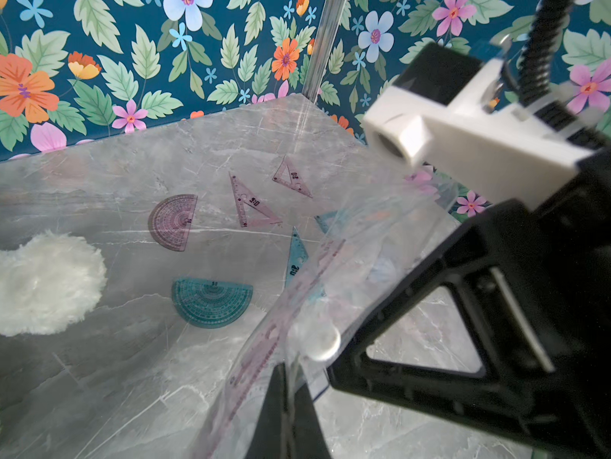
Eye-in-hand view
**Question:** closer to camera: the surface at column 200, row 101 or the surface at column 179, row 335?
**Answer:** The surface at column 179, row 335 is nearer the lens.

**Question:** Is it the case that the surface at column 137, row 437 lies farther from the camera than the surface at column 431, row 276? Return a boolean.
**Answer:** True

**Question:** How far from the camera would you say the surface at column 125, row 59 is?
**Answer:** Estimated at 39.4 cm.

**Question:** If I'm looking through this camera, how far away is the surface at column 22, row 365?
**Answer:** Close to 22.7 cm.

**Question:** The surface at column 184, row 227: less than 62 cm from camera? Return a boolean.
**Answer:** True

**Question:** Distance of the surface at column 200, row 101 relative to the surface at column 431, row 276?
**Answer:** ~57.8 cm

